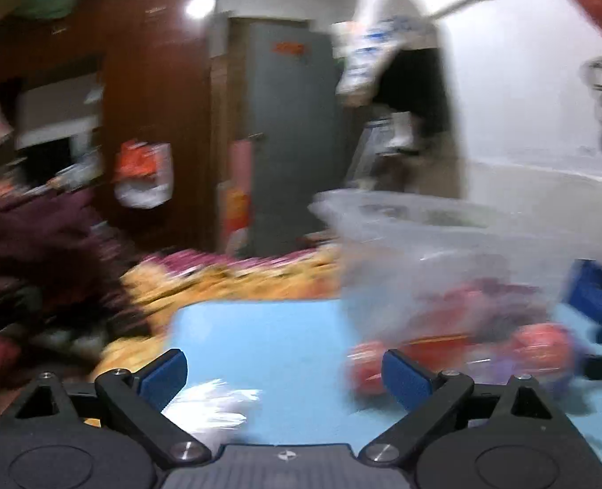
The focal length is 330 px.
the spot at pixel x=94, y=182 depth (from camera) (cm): 207.9
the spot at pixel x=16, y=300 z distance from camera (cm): 51.1
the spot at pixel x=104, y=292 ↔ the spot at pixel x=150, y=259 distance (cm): 46.3
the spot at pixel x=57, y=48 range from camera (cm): 166.4
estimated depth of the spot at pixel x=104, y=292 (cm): 72.8
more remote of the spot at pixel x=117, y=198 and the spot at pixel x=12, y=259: spot at pixel x=117, y=198
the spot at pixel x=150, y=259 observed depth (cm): 118.1
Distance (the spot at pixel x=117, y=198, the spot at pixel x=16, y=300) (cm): 178.7
